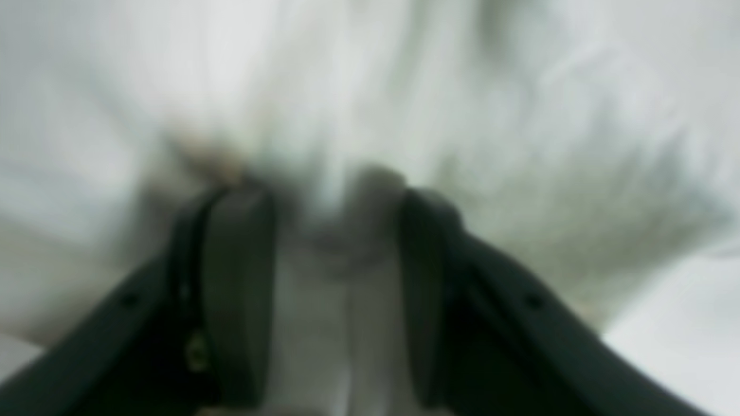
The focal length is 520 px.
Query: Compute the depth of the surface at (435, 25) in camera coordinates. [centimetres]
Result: 11.2 cm
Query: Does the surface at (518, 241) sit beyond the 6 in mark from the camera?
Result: no
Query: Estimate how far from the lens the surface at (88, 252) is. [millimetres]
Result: 112 mm
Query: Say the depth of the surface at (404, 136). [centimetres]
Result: 11.3 cm
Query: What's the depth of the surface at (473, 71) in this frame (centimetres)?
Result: 11.3 cm
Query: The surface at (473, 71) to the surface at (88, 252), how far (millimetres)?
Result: 93 mm
